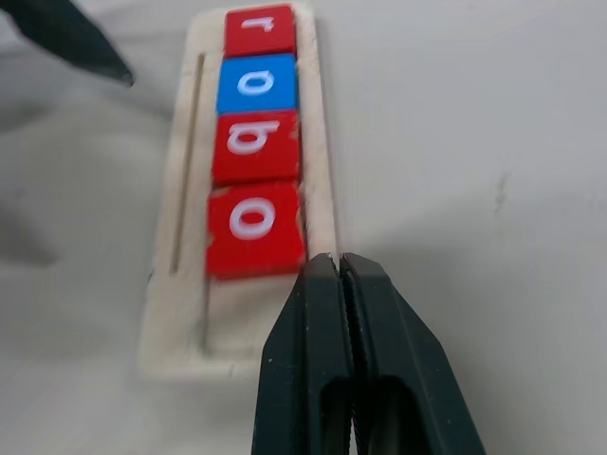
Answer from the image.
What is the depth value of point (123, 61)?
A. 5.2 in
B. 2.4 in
A
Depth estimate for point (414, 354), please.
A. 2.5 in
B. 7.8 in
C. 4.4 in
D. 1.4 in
A
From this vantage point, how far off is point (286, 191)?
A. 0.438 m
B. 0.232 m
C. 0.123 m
C
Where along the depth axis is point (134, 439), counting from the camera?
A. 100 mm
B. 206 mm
A
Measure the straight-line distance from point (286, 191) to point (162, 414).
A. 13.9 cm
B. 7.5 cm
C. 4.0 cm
B
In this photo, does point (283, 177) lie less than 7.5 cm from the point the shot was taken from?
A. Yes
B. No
B
